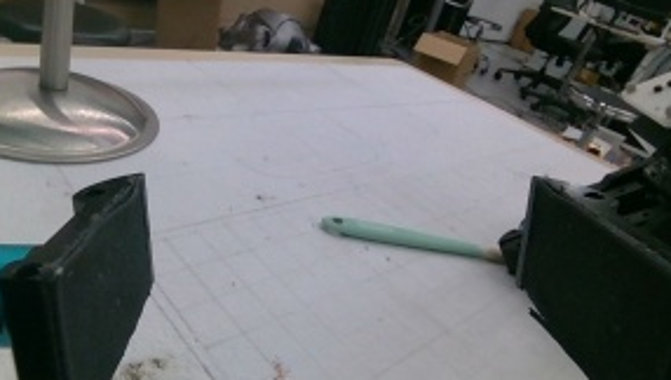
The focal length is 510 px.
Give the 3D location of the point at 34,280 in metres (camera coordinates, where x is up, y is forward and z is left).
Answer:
(-0.011, 0.058, 0.036)

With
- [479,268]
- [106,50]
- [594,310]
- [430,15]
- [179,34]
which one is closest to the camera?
[594,310]

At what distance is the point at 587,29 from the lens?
368.6 cm

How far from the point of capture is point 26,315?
5.9 centimetres

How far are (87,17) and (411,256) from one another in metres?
1.208

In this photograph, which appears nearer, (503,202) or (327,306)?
(327,306)

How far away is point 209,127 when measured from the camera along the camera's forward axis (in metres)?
0.397

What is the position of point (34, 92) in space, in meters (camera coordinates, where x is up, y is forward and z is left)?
(0.066, 0.324, 0.204)

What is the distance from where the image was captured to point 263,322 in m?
0.235

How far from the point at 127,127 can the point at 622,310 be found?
33.0 cm

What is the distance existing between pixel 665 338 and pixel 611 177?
11.97 inches

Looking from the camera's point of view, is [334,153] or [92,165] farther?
[334,153]

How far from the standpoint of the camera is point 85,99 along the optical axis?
0.343 m

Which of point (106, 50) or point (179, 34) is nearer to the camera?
point (106, 50)

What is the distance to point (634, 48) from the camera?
12.198 feet

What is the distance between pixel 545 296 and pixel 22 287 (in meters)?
0.085

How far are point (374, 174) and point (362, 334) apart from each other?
0.187m

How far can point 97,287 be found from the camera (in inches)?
2.75

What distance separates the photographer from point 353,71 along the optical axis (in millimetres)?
688

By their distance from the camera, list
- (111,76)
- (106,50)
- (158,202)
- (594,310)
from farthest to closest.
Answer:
(106,50)
(111,76)
(158,202)
(594,310)

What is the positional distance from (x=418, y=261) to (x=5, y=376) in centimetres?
22.8

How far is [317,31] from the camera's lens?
3.318m

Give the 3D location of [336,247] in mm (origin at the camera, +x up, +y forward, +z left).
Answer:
(-34, 307, 0)
